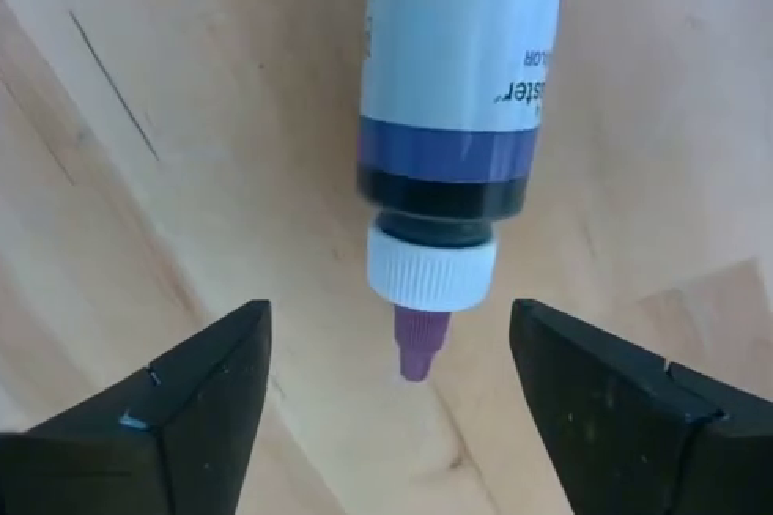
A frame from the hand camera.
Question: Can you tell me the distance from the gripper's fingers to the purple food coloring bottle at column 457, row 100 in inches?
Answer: 1.9 inches

